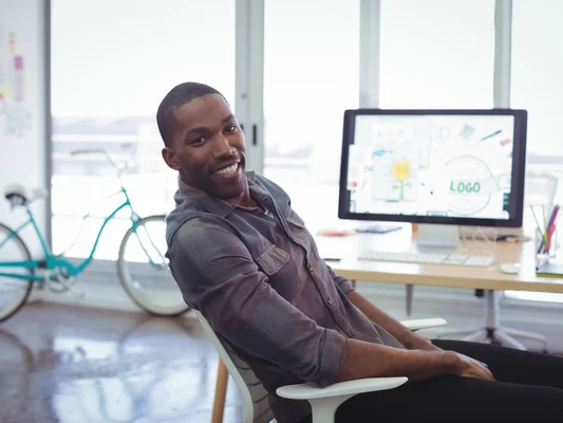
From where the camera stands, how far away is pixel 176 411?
3.15 meters

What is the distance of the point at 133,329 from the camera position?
439cm

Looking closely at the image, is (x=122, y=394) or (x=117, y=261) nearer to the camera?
(x=122, y=394)

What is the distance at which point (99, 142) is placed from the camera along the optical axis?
5.21 m

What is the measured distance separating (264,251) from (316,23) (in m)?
3.02

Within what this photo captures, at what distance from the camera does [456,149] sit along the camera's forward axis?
259cm

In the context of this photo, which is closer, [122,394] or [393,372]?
[393,372]

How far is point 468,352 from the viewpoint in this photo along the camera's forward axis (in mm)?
1893

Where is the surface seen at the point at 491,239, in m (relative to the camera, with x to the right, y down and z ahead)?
(0.81, 0.11, 2.98)

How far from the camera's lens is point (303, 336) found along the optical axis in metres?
1.55

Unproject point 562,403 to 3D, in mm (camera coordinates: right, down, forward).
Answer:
(551, 376, 1508)

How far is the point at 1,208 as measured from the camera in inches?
190

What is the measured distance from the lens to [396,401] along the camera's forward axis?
1.57 m

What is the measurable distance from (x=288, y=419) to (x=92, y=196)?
384cm

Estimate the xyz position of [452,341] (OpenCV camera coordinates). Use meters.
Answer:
(0.44, 0.33, 1.97)

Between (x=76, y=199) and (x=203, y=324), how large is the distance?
149 inches

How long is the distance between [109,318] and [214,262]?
327 centimetres

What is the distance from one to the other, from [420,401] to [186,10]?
3.73m

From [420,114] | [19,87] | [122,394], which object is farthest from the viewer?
[19,87]

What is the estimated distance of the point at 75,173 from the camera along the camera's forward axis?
526cm

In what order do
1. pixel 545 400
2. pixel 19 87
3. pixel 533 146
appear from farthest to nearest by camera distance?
pixel 19 87 > pixel 533 146 > pixel 545 400

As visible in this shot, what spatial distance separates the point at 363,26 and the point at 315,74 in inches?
15.6

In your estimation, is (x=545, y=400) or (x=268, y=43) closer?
(x=545, y=400)
